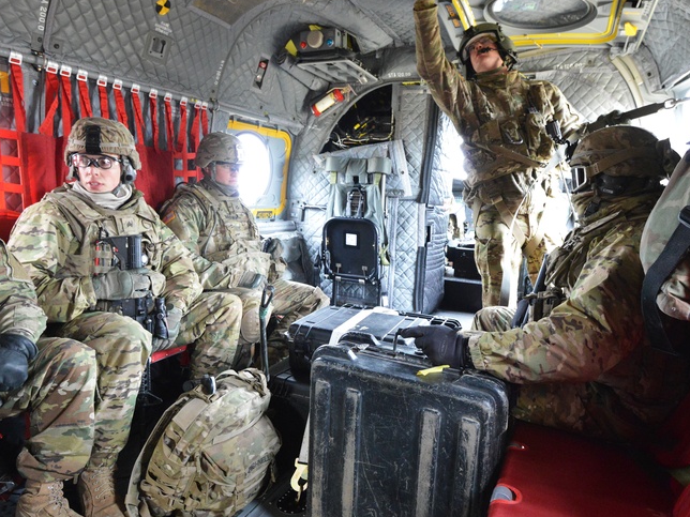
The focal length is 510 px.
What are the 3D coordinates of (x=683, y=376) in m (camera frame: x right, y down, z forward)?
(1.15, 0.40, 1.71)

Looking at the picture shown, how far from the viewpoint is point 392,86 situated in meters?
5.48

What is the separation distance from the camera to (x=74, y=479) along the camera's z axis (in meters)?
2.37

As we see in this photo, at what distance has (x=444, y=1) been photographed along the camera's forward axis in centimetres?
402

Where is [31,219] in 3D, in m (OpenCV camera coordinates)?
(-1.72, -0.21, 2.79)

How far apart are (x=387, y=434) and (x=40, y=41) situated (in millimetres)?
3189

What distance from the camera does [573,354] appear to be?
159 centimetres

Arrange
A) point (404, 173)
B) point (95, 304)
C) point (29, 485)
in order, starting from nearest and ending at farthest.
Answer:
point (29, 485) < point (95, 304) < point (404, 173)

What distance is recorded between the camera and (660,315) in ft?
4.63

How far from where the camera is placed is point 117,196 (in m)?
3.07

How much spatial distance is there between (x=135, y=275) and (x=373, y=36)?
3626 mm

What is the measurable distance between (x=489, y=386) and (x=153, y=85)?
3557 millimetres

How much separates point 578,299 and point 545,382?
37 cm

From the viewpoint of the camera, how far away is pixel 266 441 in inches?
96.1

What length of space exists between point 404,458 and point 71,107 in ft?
10.4

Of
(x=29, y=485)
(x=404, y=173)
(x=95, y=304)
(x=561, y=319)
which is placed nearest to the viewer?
(x=561, y=319)

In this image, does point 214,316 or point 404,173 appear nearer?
point 214,316

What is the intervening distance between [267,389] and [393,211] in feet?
10.6

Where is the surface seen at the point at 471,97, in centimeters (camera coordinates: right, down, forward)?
(89, -112, 354)

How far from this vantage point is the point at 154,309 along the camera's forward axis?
300cm

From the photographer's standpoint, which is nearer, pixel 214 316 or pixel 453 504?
pixel 453 504

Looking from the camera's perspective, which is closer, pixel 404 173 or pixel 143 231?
pixel 143 231

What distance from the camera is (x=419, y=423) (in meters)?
1.72
